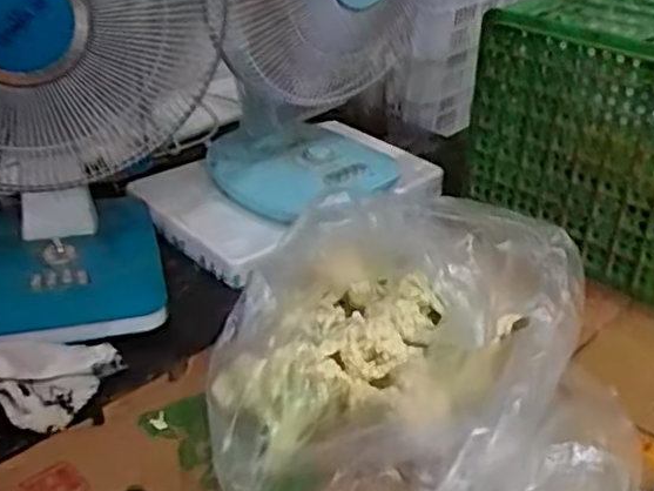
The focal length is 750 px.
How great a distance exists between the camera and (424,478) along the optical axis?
2.252ft

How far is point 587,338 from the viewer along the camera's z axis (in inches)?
38.38

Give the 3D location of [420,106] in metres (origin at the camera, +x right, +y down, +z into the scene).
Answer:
(0.203, -0.301, 1.611)

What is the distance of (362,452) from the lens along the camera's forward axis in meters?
0.681

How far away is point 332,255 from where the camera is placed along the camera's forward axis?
800 millimetres

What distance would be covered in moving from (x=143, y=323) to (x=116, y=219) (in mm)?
253

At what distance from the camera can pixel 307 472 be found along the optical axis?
691 millimetres

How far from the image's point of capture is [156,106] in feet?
3.007

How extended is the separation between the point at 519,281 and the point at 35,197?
0.677 metres

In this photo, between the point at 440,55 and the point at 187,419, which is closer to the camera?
the point at 187,419

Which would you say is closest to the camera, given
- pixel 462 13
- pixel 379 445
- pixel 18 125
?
pixel 379 445

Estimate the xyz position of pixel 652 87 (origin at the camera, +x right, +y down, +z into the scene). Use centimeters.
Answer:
(39.5, -19.2, 90.5)

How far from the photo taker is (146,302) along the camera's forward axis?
3.101ft

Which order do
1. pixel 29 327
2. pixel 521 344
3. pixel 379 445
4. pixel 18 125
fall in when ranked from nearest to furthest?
pixel 379 445
pixel 521 344
pixel 29 327
pixel 18 125

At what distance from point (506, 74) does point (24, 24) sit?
64.8 centimetres

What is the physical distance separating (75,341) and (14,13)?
376 mm

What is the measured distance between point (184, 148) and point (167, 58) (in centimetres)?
58.1

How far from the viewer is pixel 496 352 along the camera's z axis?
30.45 inches

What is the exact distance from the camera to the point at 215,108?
162.7 cm

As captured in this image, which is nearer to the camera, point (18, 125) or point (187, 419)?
point (187, 419)

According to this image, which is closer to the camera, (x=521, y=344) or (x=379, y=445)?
(x=379, y=445)

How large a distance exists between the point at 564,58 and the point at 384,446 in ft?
1.859

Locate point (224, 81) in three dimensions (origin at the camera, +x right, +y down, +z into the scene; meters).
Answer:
(-0.233, -0.373, 1.695)
